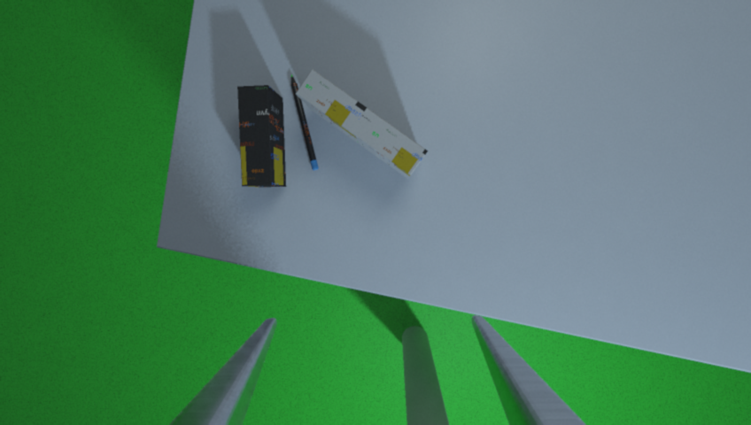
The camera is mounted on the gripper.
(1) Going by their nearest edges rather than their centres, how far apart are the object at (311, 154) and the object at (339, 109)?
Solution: 7 millimetres.
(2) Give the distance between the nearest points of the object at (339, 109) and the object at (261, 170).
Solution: 30 millimetres.
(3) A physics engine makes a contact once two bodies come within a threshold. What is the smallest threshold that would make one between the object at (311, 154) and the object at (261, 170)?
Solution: 12 millimetres.
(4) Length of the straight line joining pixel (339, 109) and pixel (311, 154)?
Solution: 70 millimetres.
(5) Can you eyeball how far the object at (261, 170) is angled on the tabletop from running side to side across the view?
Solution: 89 degrees.
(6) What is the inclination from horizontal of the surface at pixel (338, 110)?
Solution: 0 degrees.
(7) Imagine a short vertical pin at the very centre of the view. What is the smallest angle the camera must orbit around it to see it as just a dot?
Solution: 4 degrees.
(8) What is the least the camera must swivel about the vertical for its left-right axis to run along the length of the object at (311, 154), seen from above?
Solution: 76 degrees.
